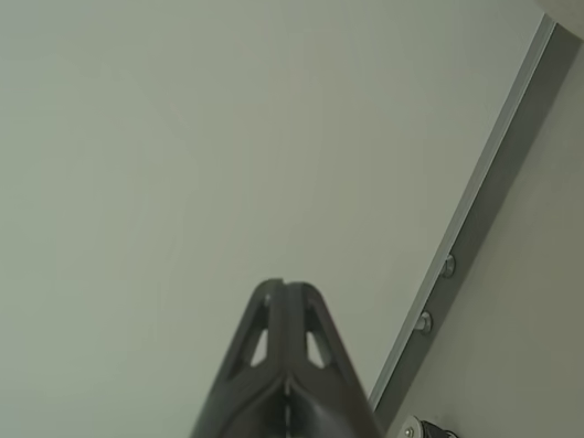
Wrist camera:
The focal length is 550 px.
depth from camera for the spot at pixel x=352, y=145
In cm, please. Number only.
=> 68.0
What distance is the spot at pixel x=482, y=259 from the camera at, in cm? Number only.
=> 80.1
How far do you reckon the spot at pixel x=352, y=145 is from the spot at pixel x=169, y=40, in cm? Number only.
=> 24.9
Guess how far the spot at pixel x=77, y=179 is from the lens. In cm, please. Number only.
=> 63.6
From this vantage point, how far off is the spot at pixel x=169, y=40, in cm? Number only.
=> 58.6
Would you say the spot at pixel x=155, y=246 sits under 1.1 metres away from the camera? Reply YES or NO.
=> YES.
